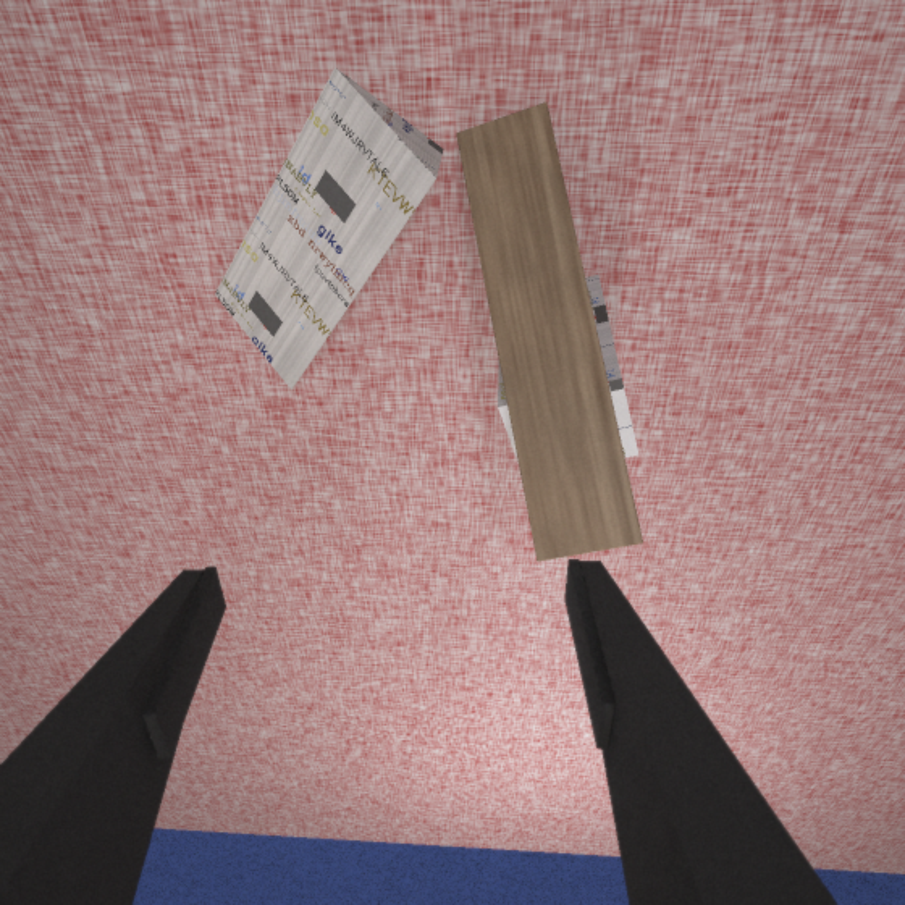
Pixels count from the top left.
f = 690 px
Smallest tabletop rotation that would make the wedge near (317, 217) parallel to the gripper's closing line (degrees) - 54 deg
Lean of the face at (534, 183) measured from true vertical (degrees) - 41 deg
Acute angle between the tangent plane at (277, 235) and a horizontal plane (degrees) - 35 deg
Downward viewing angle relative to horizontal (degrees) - 50 deg
